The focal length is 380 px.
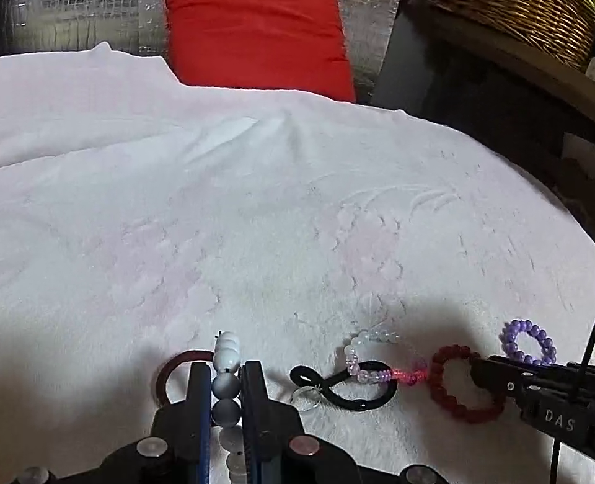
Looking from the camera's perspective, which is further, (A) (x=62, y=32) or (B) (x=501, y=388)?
(A) (x=62, y=32)

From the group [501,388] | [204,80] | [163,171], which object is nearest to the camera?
[501,388]

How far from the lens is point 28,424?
0.462 ft

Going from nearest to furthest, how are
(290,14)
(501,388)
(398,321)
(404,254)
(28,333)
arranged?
(28,333)
(501,388)
(398,321)
(404,254)
(290,14)

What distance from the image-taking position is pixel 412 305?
0.281 meters

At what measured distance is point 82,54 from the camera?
1.479 feet

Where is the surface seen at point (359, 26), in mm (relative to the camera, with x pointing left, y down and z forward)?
(-193, -581, 911)

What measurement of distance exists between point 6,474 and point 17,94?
1.456 feet

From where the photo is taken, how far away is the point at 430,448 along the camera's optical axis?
0.632 ft

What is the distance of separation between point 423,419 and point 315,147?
347 millimetres

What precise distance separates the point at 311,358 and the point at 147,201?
0.640ft

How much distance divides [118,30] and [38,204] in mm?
679

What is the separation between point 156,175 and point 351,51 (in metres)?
0.817

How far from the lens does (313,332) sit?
0.243 m

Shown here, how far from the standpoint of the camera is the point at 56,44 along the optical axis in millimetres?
688

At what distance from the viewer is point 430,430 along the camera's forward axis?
0.663 ft

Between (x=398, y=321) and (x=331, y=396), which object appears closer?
(x=331, y=396)

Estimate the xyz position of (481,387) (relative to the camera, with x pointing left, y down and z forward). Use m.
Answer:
(-0.132, 0.094, 0.229)

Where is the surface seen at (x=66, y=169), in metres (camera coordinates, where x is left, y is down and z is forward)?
(0.234, -0.081, 0.337)

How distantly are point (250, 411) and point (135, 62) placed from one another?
0.546 meters

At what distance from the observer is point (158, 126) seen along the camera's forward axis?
0.428m

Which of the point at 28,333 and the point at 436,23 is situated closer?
the point at 28,333

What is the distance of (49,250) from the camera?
9.43 inches
